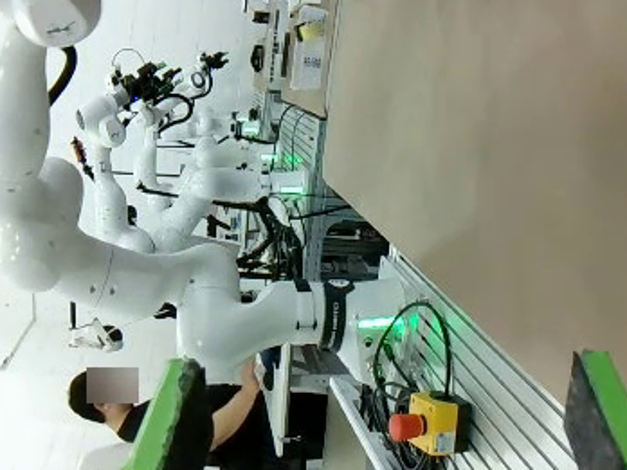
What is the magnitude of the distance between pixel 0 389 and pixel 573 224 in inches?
174.98

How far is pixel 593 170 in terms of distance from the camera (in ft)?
1.301

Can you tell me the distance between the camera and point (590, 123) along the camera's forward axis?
1.317 ft

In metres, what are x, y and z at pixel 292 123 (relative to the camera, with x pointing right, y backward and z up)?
(-0.088, -2.660, 0.458)

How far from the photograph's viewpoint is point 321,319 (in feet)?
3.571

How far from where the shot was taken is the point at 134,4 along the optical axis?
4.976m

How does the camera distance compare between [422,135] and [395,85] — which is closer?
[422,135]

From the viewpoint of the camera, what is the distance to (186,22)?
16.725 feet

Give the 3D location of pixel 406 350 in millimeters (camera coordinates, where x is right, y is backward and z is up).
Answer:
(155, -1086, -196)

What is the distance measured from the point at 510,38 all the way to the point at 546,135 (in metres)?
0.112

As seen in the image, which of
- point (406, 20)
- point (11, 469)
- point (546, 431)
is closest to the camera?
point (546, 431)

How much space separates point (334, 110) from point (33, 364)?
159.11 inches

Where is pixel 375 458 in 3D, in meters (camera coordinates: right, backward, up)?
(0.102, -1.077, -0.385)

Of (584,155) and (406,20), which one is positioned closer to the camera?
(584,155)

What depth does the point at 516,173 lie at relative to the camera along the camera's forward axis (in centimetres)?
50.2

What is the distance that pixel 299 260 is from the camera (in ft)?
7.512

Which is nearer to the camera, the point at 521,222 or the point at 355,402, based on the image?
the point at 521,222

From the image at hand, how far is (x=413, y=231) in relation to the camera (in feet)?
2.407

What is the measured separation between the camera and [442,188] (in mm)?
660

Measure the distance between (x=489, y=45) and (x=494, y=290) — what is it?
222 millimetres

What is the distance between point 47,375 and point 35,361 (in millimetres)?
258

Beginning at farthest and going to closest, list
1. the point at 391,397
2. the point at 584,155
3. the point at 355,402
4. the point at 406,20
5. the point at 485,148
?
the point at 355,402 → the point at 391,397 → the point at 406,20 → the point at 485,148 → the point at 584,155

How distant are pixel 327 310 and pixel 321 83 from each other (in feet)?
3.902
